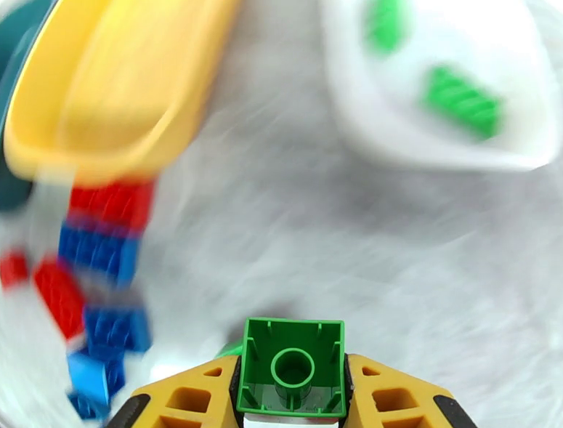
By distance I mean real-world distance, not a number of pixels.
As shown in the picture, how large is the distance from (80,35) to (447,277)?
365mm

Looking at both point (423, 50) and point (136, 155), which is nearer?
point (136, 155)

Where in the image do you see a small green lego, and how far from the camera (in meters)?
(292, 366), 0.087 meters

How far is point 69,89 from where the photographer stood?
202 mm

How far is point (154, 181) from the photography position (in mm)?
197

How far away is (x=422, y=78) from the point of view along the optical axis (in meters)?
0.20

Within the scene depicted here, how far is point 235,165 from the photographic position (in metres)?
0.20

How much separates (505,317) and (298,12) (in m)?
0.30

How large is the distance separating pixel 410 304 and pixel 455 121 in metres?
0.14

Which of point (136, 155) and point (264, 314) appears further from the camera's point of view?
point (264, 314)

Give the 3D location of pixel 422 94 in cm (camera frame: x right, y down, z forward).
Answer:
(10.4, -8.9, 19.7)

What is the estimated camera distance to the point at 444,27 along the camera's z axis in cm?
19.9

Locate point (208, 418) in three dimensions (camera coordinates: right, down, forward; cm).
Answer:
(-1.7, 4.6, 5.6)

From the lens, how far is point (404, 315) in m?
0.19

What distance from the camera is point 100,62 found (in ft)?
0.68

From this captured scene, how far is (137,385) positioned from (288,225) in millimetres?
175

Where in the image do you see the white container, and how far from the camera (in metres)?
[419, 59], 0.199 metres

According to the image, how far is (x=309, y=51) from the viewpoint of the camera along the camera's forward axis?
20.4 cm
